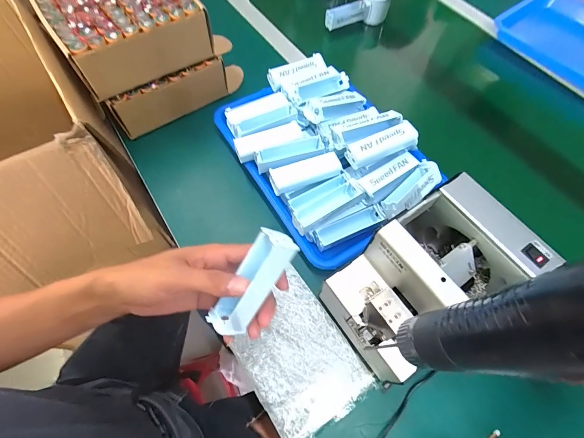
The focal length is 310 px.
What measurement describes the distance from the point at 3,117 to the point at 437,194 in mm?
785

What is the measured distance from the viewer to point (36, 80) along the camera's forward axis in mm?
583

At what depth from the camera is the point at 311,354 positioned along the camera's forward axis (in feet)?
1.236

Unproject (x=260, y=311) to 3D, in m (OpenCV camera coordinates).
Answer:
(-0.030, 0.087, 0.291)

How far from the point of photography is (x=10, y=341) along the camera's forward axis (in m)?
0.303

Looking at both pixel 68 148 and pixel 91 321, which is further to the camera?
pixel 68 148

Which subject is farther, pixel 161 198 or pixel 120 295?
pixel 161 198

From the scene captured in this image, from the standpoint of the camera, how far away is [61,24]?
0.412 meters

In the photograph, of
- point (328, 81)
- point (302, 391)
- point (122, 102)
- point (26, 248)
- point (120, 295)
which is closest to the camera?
point (120, 295)

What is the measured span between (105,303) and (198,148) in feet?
1.102

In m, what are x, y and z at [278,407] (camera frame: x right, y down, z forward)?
(-0.015, 0.213, 0.348)

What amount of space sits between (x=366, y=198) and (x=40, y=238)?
1.454ft

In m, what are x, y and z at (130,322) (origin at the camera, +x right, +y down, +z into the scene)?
(-0.310, 0.199, 0.590)

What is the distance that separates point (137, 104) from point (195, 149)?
11.4cm

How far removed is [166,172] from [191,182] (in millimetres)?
47

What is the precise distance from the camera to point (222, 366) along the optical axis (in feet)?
2.926

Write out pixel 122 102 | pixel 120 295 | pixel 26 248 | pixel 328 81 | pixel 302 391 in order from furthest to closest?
pixel 328 81 → pixel 122 102 → pixel 26 248 → pixel 302 391 → pixel 120 295

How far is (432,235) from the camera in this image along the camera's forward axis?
382 mm

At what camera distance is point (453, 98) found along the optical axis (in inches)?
52.68

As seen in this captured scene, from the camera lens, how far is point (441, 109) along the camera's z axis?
1.455 m

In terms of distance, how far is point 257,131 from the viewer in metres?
0.468

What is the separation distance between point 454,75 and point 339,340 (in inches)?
50.05
